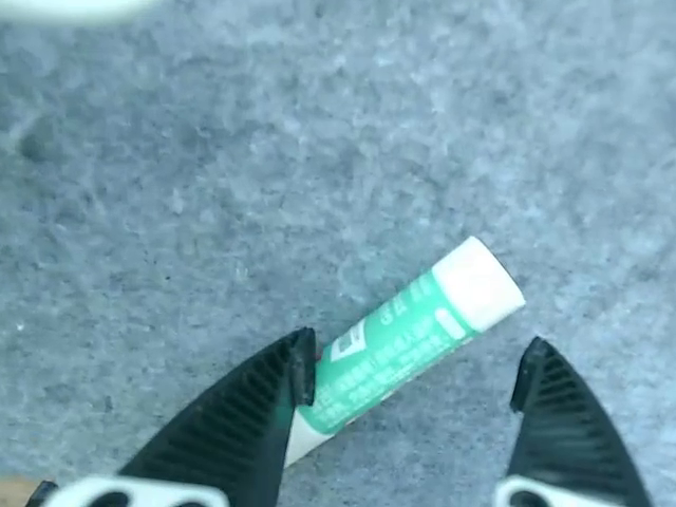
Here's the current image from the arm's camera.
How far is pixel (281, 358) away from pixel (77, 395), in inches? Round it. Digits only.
3

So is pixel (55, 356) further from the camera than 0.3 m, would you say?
No.

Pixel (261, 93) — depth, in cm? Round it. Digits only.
11

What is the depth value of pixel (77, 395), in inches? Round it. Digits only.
5

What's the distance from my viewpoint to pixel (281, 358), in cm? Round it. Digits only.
11

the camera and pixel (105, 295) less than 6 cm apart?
No.

